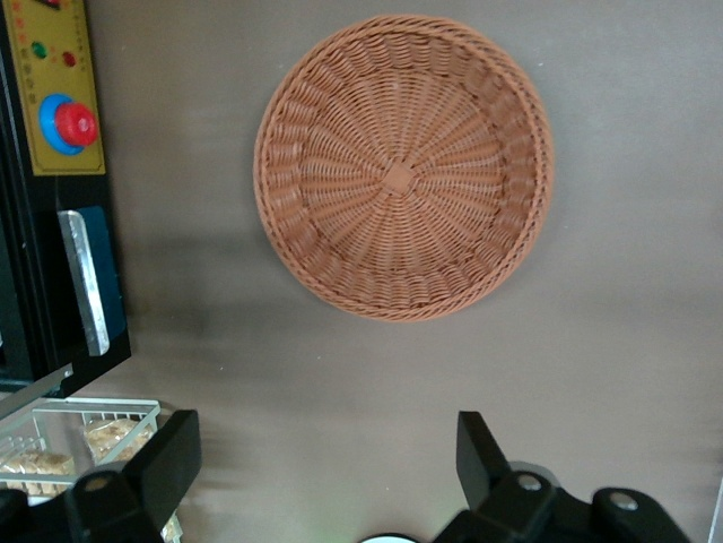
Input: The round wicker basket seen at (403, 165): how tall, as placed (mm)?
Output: 58 mm
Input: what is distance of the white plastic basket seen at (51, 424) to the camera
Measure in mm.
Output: 645 mm
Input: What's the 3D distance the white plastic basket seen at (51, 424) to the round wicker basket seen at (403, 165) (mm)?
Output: 634 mm
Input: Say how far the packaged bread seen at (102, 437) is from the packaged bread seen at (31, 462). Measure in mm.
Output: 113 mm
